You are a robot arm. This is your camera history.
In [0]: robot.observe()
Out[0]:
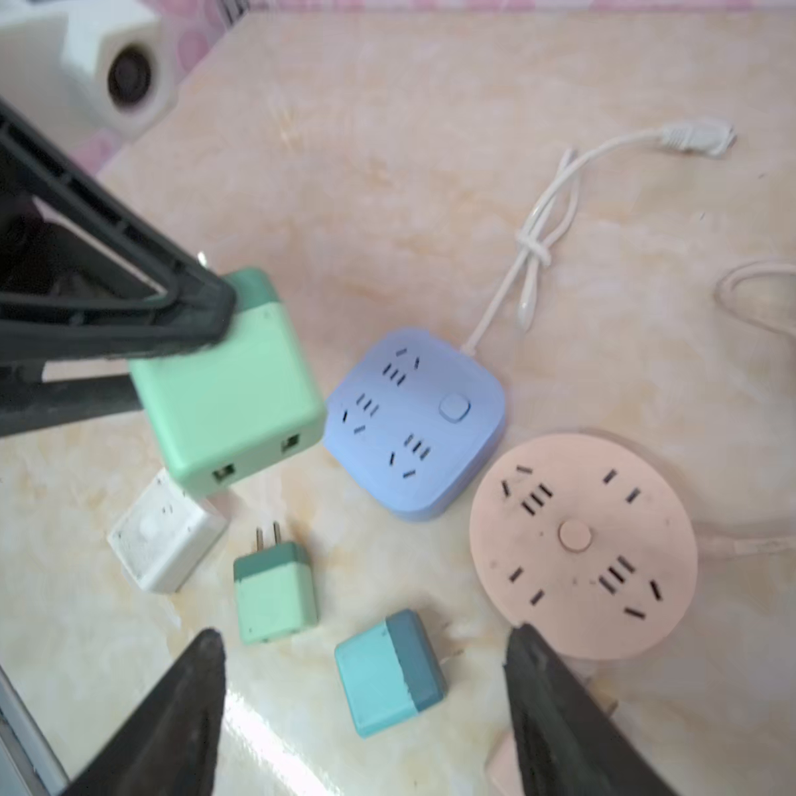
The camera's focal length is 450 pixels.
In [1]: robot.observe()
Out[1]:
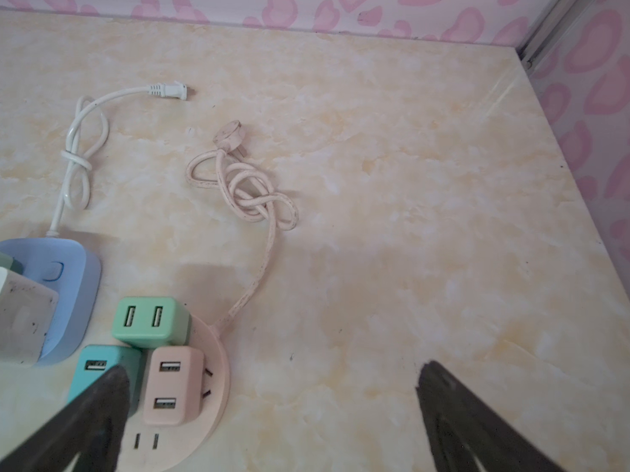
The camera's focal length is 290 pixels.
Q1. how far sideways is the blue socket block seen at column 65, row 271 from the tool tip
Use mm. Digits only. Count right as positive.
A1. -177

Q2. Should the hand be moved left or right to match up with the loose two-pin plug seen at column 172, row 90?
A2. left

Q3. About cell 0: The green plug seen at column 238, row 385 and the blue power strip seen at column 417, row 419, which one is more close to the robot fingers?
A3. green plug

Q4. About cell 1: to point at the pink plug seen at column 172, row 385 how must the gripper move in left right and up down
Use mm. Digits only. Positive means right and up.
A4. -58, -72

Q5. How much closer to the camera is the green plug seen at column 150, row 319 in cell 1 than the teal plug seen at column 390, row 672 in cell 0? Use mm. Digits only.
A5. 31

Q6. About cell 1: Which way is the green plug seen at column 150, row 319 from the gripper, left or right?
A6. left

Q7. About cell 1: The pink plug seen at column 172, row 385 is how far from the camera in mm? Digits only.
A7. 170

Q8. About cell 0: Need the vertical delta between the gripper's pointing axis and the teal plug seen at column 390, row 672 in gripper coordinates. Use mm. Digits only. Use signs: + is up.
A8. -121

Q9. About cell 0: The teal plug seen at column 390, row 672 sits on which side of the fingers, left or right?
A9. right

